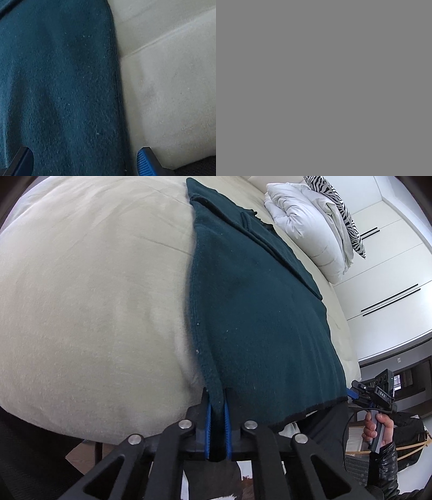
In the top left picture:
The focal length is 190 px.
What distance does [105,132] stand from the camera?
0.531ft

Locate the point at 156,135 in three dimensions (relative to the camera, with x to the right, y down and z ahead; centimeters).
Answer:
(3.8, 3.6, 14.5)

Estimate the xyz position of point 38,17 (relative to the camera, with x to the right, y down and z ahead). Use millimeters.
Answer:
(-106, -113, 277)

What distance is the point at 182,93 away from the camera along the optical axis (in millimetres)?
146

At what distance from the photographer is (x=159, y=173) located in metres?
0.09

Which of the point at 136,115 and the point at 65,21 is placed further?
the point at 65,21

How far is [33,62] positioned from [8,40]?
0.11 m

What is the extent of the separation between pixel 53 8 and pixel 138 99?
197 mm

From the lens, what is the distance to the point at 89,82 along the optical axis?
187mm

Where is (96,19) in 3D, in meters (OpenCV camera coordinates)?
(-0.012, -0.080, 0.216)

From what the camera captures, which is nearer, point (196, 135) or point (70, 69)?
point (196, 135)

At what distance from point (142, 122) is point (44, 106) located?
0.11 metres

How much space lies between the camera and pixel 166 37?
16.9 centimetres

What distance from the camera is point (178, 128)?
139mm

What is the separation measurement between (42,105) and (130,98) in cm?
10.4

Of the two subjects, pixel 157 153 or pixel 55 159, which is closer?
pixel 157 153

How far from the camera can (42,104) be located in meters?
0.21

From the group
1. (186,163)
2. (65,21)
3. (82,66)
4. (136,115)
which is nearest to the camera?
(186,163)

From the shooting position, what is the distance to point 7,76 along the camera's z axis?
264mm

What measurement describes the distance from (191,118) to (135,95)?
51 mm

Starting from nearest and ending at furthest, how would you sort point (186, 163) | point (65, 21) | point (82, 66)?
point (186, 163) < point (82, 66) < point (65, 21)

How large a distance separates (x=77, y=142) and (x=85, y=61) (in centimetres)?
8.3

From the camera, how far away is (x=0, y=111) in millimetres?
247
